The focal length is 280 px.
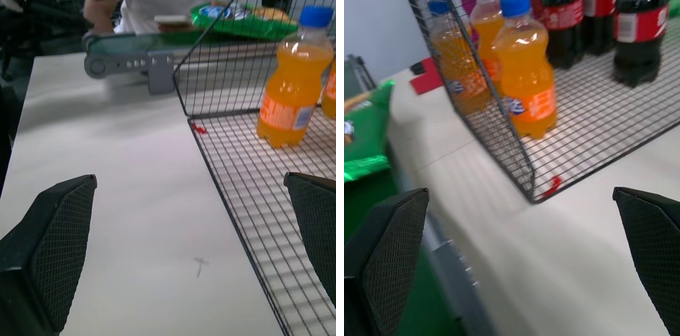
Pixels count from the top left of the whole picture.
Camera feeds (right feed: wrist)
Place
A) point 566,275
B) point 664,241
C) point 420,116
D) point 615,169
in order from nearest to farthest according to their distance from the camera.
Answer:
point 664,241 → point 566,275 → point 615,169 → point 420,116

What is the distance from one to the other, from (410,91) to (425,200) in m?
0.487

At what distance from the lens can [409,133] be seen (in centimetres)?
42.1

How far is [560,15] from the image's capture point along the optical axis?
0.395 metres

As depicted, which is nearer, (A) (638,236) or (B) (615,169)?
(A) (638,236)

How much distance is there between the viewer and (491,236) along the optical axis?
10.08 inches

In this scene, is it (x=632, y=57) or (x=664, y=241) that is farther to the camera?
(x=632, y=57)

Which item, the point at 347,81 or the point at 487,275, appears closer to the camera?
the point at 487,275

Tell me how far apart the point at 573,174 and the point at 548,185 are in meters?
0.029

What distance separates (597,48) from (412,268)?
1.523 feet

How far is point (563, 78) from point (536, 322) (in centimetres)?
35.7

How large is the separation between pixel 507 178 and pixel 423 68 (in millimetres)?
401

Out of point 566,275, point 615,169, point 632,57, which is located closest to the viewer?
point 566,275

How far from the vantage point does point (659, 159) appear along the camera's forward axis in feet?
0.919

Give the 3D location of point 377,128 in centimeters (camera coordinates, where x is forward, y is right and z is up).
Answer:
(26.6, -13.4, 3.9)

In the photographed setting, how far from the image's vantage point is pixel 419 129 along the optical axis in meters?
0.423

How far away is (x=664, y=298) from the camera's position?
7.6cm

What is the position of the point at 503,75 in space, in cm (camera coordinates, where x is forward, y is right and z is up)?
(30.5, -1.0, 10.2)

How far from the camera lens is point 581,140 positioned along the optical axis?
0.329 meters

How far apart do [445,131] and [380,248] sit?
1.171 ft

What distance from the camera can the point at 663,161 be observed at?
0.278 m

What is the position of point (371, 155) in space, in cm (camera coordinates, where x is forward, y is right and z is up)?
(23.3, -12.3, 1.1)

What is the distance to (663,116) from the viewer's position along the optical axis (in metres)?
0.328
